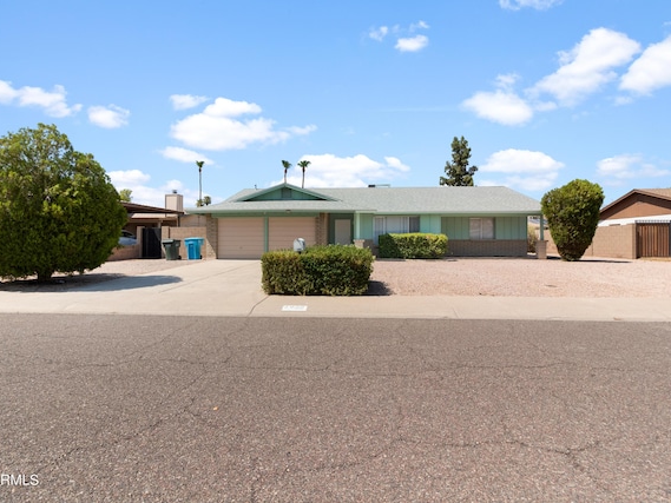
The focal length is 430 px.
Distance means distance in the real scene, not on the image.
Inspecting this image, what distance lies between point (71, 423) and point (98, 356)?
2086 millimetres

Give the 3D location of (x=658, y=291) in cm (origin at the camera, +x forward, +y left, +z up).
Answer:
(1123, -838, -104)

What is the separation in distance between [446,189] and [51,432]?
93.0 ft

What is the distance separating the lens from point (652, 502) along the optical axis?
8.13ft

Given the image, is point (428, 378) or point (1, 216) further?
point (1, 216)

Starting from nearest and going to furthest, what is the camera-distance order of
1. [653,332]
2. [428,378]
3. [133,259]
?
[428,378]
[653,332]
[133,259]

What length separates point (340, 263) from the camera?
1046 centimetres

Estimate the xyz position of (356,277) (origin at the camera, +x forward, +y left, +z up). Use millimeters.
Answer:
(10498, -516, -635)

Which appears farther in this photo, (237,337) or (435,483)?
(237,337)

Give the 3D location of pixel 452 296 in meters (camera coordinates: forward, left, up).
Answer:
(10.54, -2.85, -1.10)

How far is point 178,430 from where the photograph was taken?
10.9 ft

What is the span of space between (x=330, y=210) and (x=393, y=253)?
161 inches

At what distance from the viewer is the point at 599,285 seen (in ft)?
40.0

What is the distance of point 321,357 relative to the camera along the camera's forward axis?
17.5 feet

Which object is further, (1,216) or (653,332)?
(1,216)

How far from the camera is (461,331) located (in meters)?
6.88

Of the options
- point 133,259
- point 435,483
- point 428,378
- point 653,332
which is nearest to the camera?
point 435,483

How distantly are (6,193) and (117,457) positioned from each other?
1149cm

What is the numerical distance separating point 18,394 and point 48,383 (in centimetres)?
31

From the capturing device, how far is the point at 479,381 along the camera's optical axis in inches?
176

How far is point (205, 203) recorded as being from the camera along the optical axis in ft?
240

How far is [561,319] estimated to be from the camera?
26.1 feet

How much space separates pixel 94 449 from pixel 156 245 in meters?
22.9
